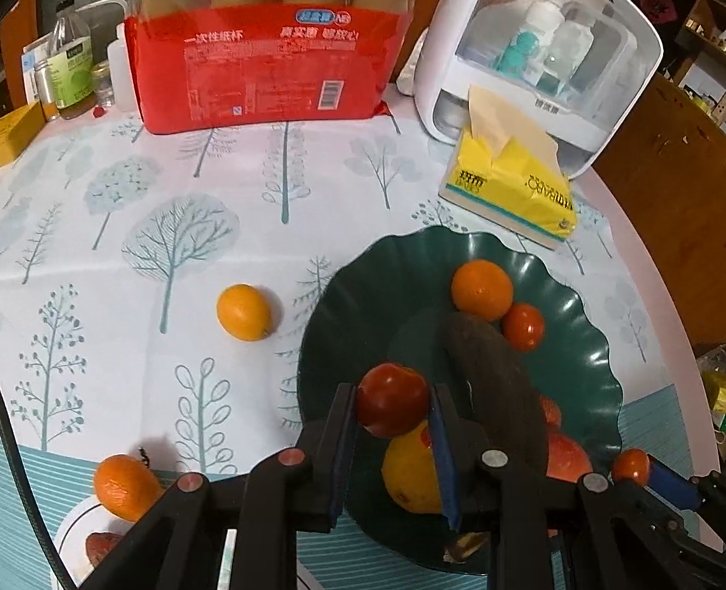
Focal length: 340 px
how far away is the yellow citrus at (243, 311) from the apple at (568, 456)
0.192 metres
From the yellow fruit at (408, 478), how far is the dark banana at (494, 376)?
0.063 metres
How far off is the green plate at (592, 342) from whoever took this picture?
0.228 metres
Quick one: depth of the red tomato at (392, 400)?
0.112 metres
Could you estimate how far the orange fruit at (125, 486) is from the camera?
0.112 metres
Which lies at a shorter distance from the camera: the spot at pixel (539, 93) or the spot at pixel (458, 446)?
The spot at pixel (458, 446)
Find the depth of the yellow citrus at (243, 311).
0.186 metres
